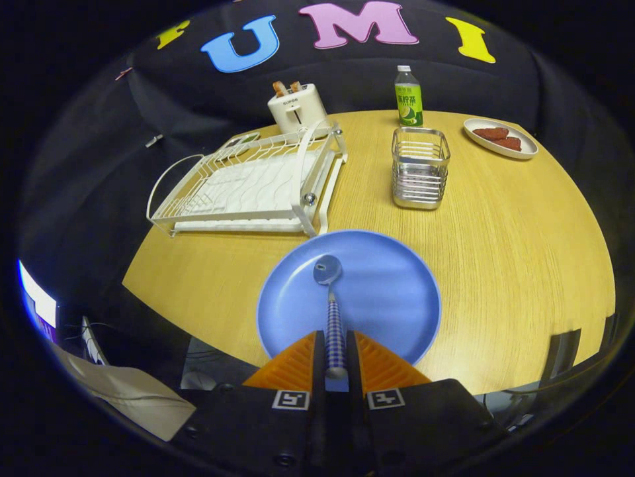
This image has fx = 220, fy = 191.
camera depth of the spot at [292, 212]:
25 cm
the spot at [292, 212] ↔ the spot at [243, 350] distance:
20 cm
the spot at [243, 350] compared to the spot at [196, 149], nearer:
the spot at [243, 350]
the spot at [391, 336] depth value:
18 cm
